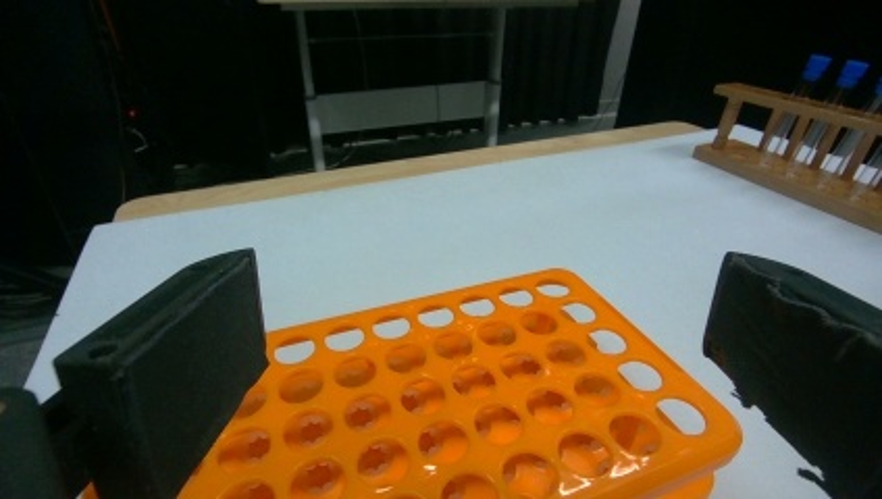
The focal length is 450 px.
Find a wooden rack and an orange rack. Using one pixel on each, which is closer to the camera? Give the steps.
Wooden rack: at (824, 190), depth ≈ 43.6 cm
Orange rack: at (487, 389), depth ≈ 19.2 cm
Depths: 19.2 < 43.6
Closer to the camera: orange rack
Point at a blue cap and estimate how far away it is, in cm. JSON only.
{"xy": [855, 67], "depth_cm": 40.0}
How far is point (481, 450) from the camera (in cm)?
16.2
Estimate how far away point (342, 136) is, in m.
2.211
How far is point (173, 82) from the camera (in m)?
1.686
